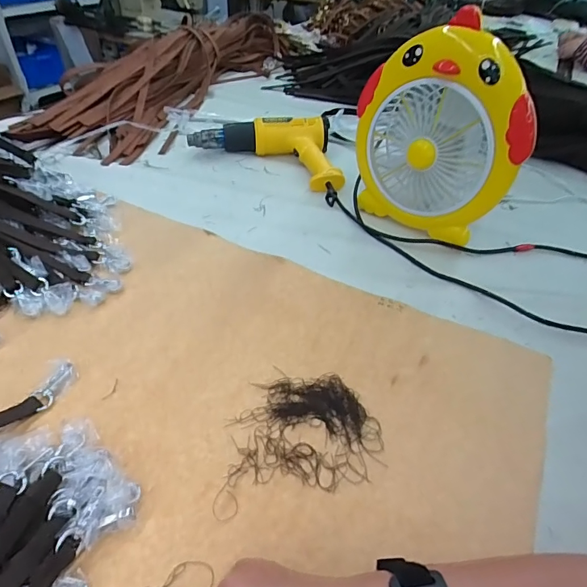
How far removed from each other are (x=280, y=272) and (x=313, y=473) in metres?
0.29

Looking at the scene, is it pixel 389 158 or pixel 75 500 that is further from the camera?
pixel 389 158

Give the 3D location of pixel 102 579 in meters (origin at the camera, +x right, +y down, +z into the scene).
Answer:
(-0.147, 0.220, 0.316)

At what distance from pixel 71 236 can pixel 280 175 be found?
383 millimetres

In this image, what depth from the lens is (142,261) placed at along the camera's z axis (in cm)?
59.1

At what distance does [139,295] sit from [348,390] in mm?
298

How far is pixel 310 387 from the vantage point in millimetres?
442

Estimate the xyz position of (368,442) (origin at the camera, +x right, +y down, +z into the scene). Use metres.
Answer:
(0.073, 0.144, 0.401)

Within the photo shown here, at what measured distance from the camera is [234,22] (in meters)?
1.28

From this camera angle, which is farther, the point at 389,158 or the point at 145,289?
the point at 389,158

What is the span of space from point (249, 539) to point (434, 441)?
0.648 feet

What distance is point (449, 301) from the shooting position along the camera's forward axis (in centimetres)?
55.4

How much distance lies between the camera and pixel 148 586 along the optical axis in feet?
1.03

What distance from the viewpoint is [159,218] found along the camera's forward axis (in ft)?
2.21

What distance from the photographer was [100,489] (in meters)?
0.34

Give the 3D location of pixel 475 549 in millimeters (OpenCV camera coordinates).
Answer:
(146, 206, 333)

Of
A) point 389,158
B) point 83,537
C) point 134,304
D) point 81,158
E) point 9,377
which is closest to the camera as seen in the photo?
point 83,537

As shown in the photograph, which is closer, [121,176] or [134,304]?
[134,304]

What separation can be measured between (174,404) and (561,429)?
397 mm

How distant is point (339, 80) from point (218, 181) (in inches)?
21.50

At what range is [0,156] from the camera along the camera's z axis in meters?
0.65

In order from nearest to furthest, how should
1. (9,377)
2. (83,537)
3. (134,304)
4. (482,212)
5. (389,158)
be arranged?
(83,537) → (9,377) → (134,304) → (482,212) → (389,158)

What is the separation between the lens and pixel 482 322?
21.22 inches
